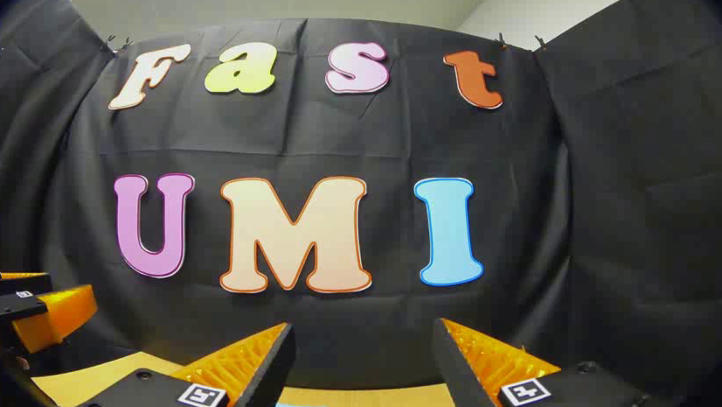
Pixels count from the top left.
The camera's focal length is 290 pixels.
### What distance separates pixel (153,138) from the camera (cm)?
60.8

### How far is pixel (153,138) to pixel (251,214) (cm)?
41.1

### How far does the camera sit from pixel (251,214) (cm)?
60.8

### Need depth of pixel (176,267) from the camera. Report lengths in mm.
558

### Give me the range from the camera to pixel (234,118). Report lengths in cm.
67.8

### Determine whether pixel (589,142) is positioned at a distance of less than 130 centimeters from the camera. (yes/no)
yes

